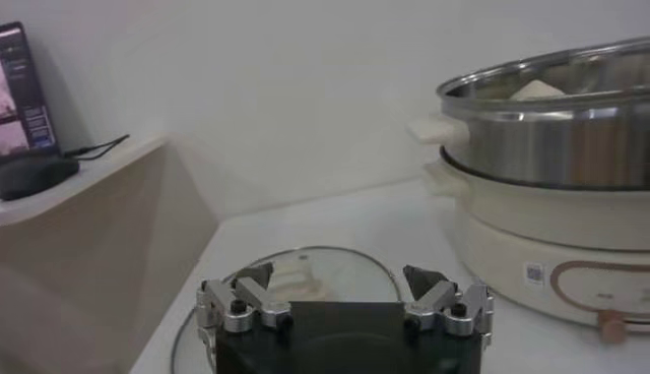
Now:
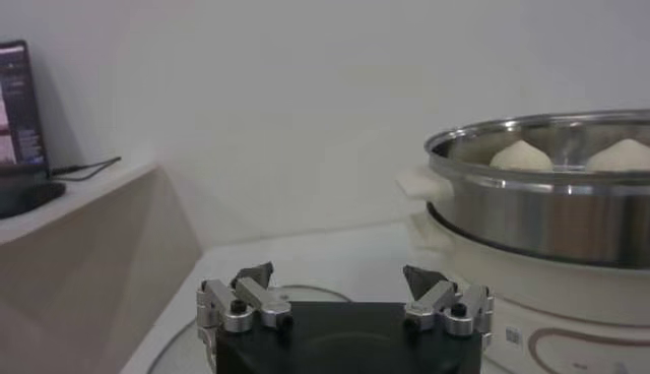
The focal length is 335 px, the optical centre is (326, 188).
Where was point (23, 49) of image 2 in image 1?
[20, 31]
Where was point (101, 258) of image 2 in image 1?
[121, 237]
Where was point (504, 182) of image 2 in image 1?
[520, 115]
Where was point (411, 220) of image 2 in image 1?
[425, 168]
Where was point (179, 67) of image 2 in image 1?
[177, 37]
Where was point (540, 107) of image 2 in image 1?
[554, 49]
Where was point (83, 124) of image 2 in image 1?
[89, 105]
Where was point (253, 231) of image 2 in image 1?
[266, 200]
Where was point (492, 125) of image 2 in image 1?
[506, 67]
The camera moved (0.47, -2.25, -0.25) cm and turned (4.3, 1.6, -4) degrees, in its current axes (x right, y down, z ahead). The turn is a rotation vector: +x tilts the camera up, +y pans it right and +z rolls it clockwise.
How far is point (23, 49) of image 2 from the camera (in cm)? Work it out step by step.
Match in image 1: (20, 31)
Lens distortion: small
Corrected for the turn = (20, 31) rotated by (-4.3, -1.6, 4) degrees = (24, 36)
Disparity in y = 36 - 49 = -13 px
Pixels from centre = 36 - 188 = -152 px
Depth = (focal length * move down - pixels from centre * move ahead) / disparity = (335 * (-2.25) - (-152) * (-0.25)) / (-13) = (-753.75 - 38) / (-13) = -791.75 / (-13) = 60.9 cm
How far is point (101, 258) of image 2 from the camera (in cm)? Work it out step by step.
Match in image 1: (121, 237)
Lens distortion: small
Corrected for the turn = (121, 237) rotated by (-4.3, -1.6, 4) degrees = (101, 249)
Disparity in y = 249 - 258 = -9 px, too small to triangulate
Estimated depth: about 75.2 cm
